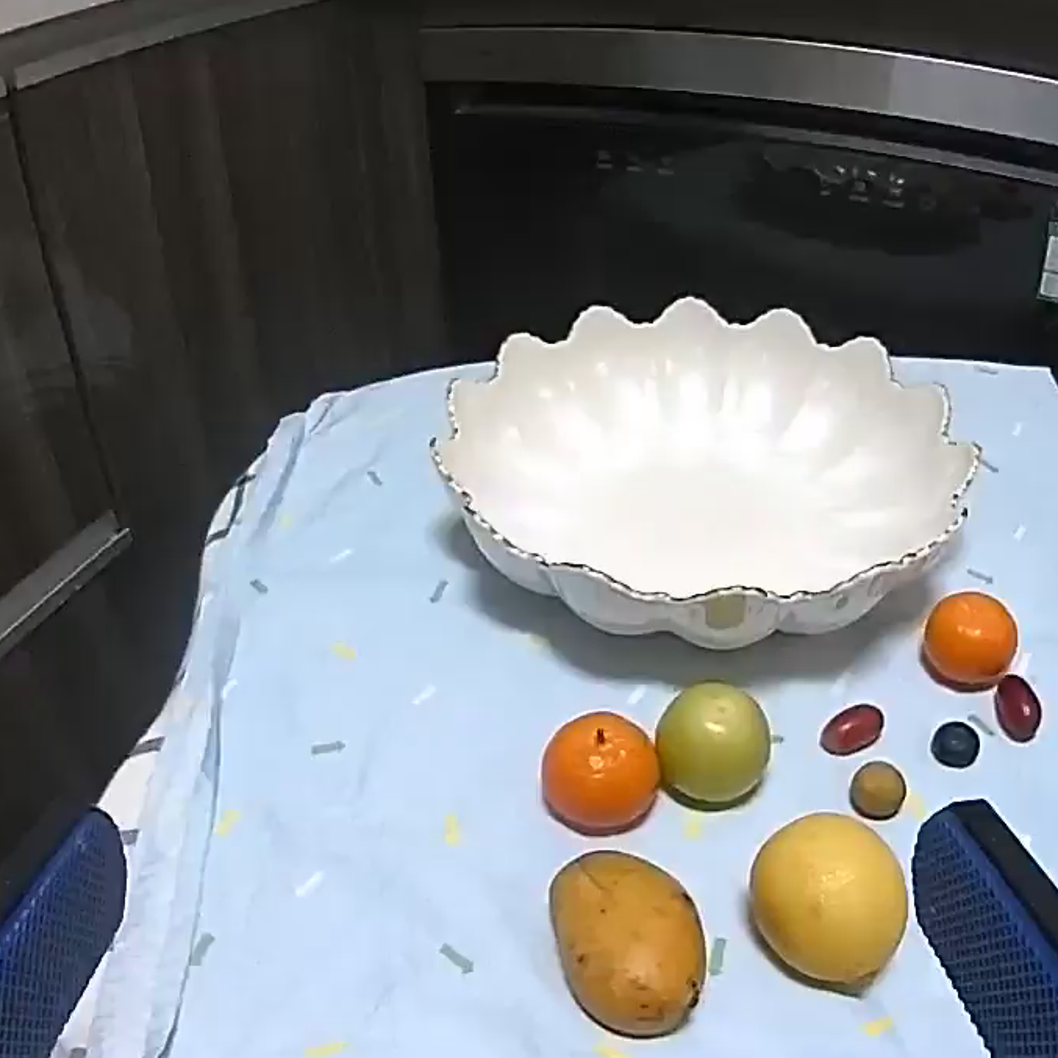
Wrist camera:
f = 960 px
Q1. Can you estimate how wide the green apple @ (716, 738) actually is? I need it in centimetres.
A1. 4.6 centimetres

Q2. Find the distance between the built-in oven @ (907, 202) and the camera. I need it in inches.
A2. 26.1 inches

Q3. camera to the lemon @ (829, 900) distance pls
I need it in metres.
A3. 0.286 metres

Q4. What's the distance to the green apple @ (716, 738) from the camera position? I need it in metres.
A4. 0.361 metres

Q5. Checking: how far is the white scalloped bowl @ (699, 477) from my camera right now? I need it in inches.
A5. 21.9 inches

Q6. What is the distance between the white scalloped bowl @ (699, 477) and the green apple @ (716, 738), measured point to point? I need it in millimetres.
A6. 226 millimetres

